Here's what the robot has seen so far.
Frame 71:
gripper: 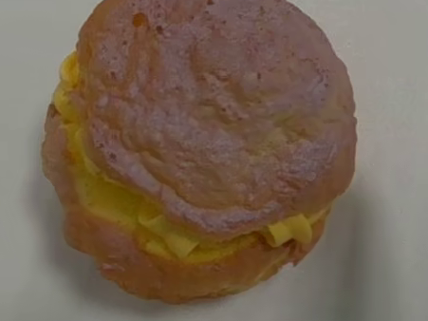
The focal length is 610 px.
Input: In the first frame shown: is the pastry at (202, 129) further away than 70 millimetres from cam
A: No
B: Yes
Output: B: Yes
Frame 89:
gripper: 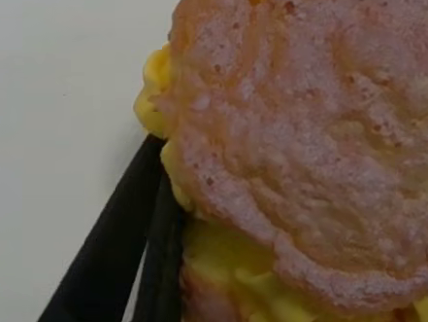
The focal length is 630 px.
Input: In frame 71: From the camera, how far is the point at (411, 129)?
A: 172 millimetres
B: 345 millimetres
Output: A: 172 millimetres
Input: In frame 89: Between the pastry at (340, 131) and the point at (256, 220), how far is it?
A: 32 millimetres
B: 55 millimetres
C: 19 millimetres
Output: C: 19 millimetres
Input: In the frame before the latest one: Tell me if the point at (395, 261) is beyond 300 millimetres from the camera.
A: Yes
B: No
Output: B: No
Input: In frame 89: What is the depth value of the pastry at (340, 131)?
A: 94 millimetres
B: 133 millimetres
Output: A: 94 millimetres
